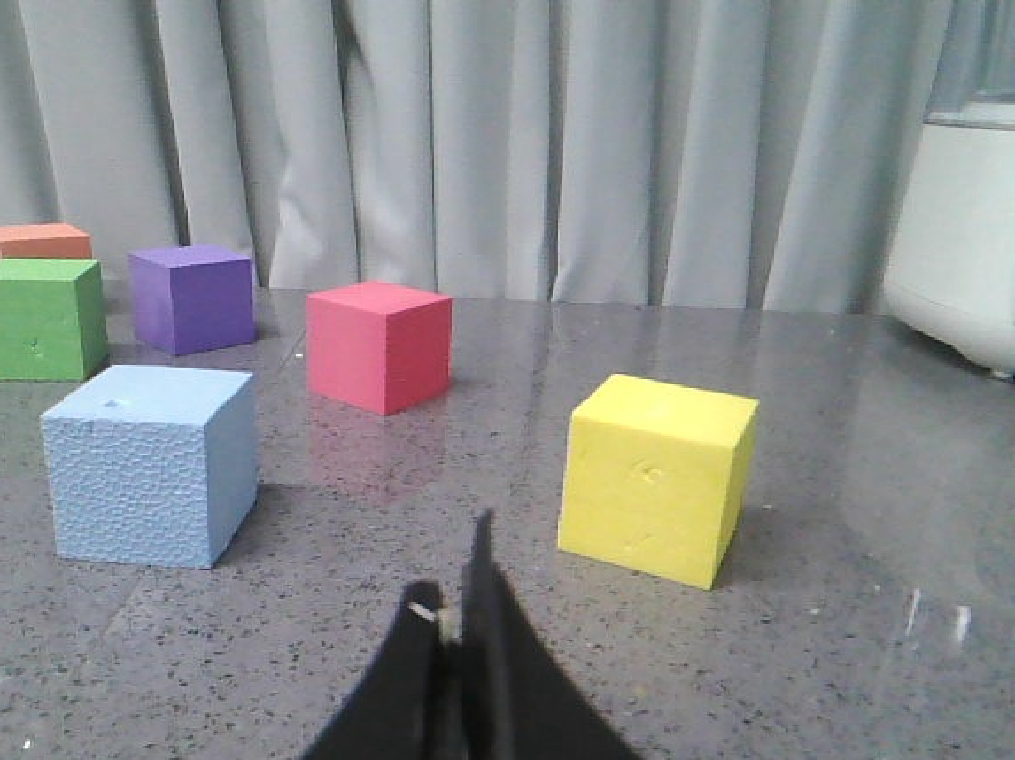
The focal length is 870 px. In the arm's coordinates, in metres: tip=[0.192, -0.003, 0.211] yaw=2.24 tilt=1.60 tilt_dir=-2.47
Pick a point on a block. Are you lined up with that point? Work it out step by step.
Block: at (658, 452)
Spot straight below the gripper: below the picture
Offset right in the picture: about 0.075 m
Offset up in the picture: about 0.202 m
Picture right, in the arm's axes = (cos(yaw), sin(yaw)) = (cos(2.24), sin(2.24)) = (-0.620, 0.784)
Picture up, in the arm's axes = (-sin(yaw), cos(yaw)) = (-0.784, -0.620)
Move = offset right * picture right + offset up * picture up = 0.075 * (-0.620, 0.784) + 0.202 * (-0.784, -0.620) = (-0.205, -0.066) m
New position = tip + move = (0.192, -0.003) + (-0.205, -0.066) = (-0.013, -0.069) m
Length of the move = sqrt((-0.205)^2 + (-0.066)^2) = 0.215 m
Lined up (within 0.02 m)? 0.215 >= 0.02, so no
